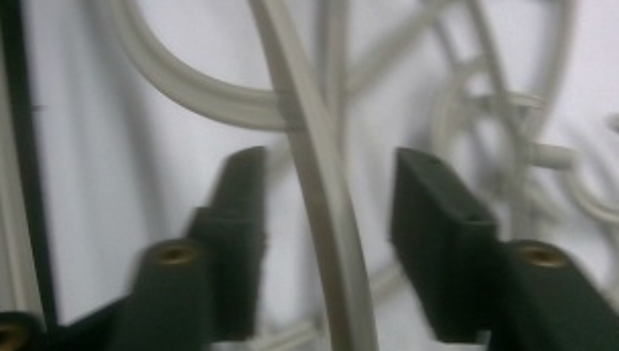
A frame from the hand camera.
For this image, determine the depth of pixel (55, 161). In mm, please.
Approx. 207mm
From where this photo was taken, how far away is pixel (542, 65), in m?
Approx. 0.291m
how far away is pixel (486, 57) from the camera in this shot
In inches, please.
Approx. 11.2in
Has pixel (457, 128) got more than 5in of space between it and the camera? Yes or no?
Yes
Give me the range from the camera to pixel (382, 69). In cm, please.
Approx. 26.4cm
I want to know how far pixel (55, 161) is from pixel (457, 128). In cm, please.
Approx. 21.6cm
